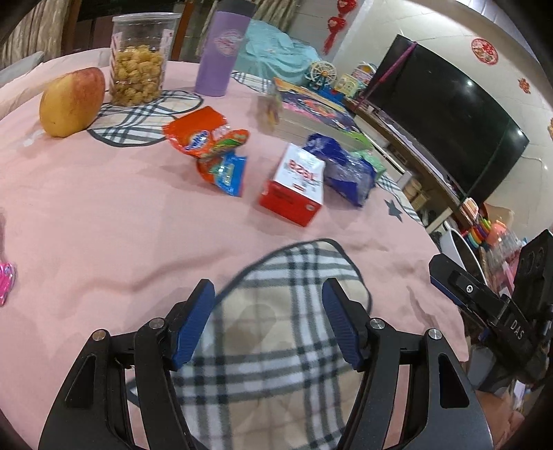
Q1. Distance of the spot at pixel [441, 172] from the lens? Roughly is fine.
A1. 104 cm.

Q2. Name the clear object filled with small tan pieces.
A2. A jar

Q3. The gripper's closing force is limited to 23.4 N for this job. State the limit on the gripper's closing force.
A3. The closing force is limited to 23.4 N.

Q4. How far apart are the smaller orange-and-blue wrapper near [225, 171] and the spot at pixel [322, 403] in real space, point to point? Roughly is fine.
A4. 20 cm.

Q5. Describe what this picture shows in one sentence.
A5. A black gripper reaches over a pink-covered table holding crumpled wrappers, a red and white box, a clear jar and other items, with a dark screen at the right.

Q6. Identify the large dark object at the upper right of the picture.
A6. A monitor or TV screen

